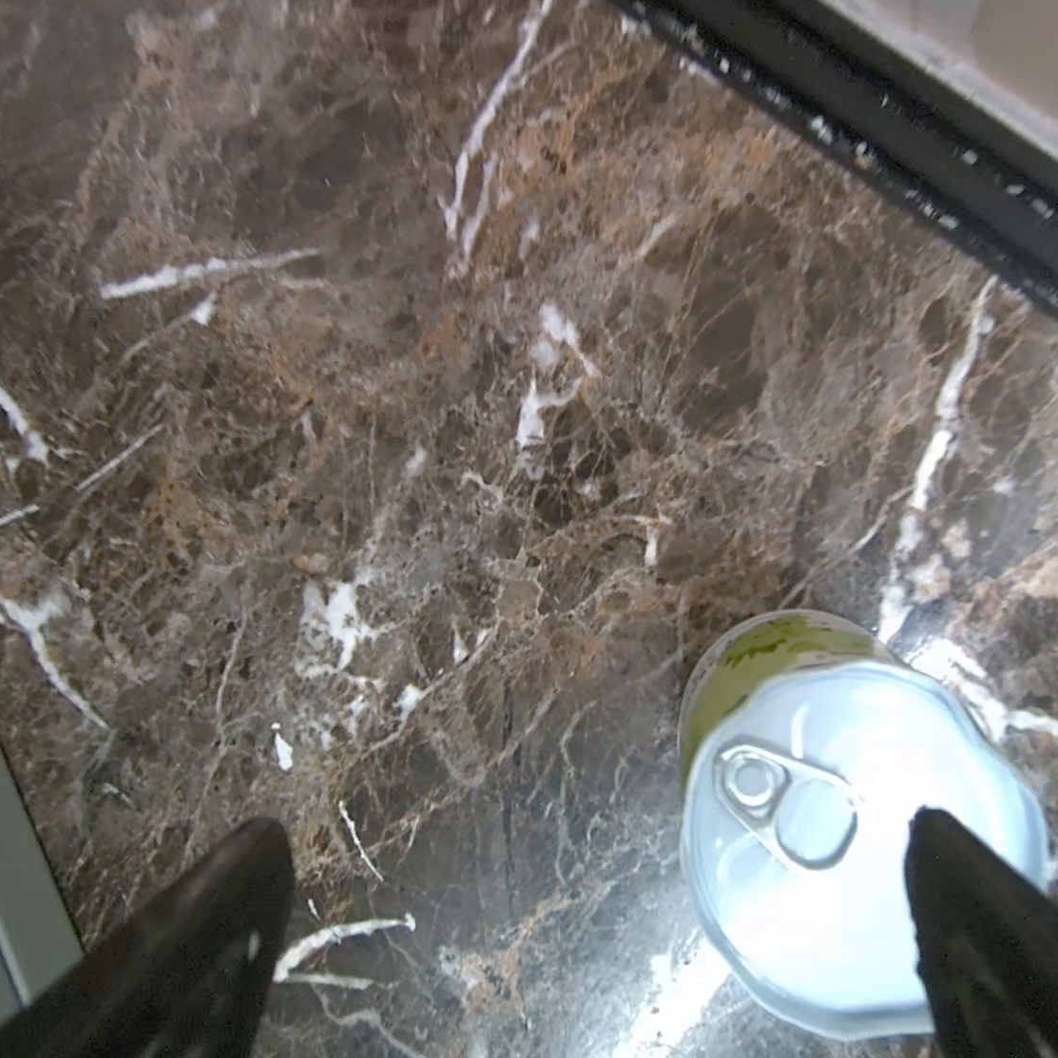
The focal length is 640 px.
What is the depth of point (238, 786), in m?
0.219
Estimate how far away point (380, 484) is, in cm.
21.6
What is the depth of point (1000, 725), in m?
0.189
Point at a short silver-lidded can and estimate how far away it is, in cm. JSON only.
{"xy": [822, 740], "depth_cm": 13.7}
